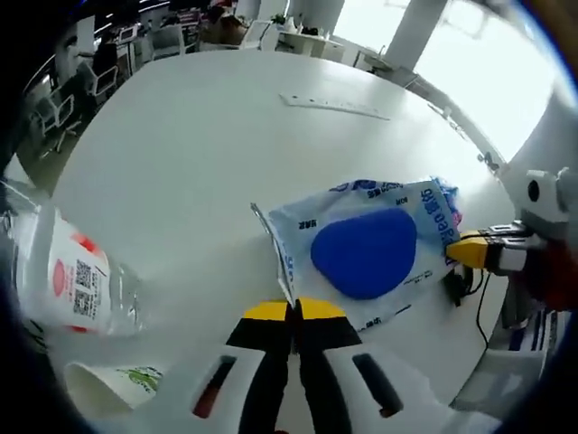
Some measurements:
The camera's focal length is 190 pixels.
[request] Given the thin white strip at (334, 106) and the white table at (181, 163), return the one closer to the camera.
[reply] The white table sits closer.
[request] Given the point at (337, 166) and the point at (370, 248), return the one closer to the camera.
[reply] The point at (370, 248) sits closer.
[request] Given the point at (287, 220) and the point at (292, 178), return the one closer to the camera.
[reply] The point at (287, 220) sits closer.
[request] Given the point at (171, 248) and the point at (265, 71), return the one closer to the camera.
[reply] The point at (171, 248) sits closer.
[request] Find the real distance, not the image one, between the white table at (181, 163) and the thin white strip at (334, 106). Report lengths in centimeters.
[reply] Best guess: 32.0 centimetres.
